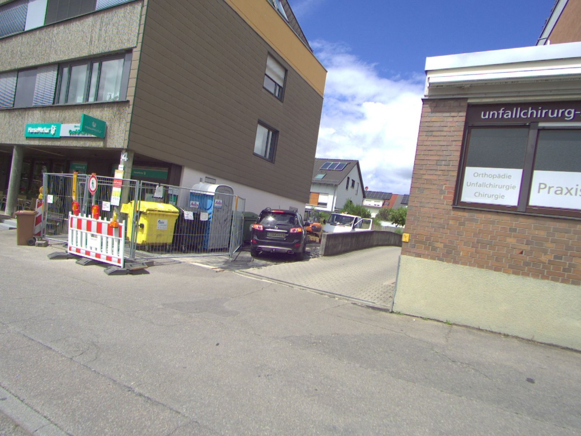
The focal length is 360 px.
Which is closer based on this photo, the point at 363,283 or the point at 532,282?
the point at 532,282

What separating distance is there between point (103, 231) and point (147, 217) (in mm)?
2348

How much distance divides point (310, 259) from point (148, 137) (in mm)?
6896

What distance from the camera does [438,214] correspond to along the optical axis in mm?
6567

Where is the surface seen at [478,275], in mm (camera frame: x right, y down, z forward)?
(3178, 938, 6222)

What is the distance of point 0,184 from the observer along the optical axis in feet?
61.3

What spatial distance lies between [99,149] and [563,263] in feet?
41.0

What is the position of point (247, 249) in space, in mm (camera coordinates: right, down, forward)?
(-1823, 1256, 15004)

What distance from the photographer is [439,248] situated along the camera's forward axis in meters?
6.54

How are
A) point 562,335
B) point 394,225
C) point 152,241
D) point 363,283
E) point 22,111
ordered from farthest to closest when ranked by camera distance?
point 394,225 → point 22,111 → point 152,241 → point 363,283 → point 562,335

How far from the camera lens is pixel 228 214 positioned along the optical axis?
13.3 meters

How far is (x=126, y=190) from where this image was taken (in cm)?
1087

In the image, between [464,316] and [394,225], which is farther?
[394,225]

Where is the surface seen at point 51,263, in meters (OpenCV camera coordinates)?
(-5.51, 1.00, 7.96)

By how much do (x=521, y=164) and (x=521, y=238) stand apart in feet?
4.01

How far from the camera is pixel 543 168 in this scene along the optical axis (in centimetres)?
609

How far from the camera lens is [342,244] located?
1569cm

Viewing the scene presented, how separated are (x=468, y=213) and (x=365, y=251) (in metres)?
11.4

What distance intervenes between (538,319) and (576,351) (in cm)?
60

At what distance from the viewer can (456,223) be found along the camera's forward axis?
21.1 ft

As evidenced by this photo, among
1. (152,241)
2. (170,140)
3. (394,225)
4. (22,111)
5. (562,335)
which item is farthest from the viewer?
(394,225)

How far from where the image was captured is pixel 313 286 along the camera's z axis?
849 cm

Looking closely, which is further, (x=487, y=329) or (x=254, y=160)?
(x=254, y=160)
